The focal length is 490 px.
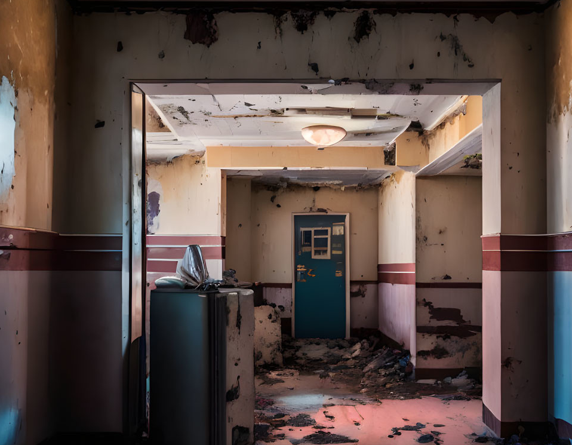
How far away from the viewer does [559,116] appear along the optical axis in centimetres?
293

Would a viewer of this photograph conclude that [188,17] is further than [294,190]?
No

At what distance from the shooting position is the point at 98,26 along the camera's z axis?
10.3 ft

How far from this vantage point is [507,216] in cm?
308

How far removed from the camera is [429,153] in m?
4.99

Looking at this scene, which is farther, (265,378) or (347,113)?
(265,378)

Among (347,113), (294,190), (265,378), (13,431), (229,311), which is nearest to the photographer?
(13,431)

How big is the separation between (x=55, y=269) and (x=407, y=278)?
157 inches

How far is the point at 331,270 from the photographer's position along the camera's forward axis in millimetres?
7858

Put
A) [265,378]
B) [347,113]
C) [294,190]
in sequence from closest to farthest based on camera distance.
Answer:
[347,113]
[265,378]
[294,190]

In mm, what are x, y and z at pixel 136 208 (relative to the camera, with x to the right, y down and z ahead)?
(-962, -92, 3197)

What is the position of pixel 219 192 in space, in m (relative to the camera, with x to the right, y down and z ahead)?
(-0.83, -0.38, 6.18)

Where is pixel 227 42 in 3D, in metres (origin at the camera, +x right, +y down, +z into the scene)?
(-0.37, -1.14, 3.12)

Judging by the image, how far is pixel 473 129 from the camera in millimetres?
3648

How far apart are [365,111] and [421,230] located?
158 cm

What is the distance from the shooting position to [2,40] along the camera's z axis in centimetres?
234

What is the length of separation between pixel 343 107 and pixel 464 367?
9.89ft

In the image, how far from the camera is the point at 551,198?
3005 millimetres

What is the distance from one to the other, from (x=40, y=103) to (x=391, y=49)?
82.6 inches

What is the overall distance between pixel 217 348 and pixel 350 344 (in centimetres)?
480

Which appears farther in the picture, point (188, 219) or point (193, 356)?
point (188, 219)

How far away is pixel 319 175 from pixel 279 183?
942mm

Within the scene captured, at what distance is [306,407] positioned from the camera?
417 centimetres
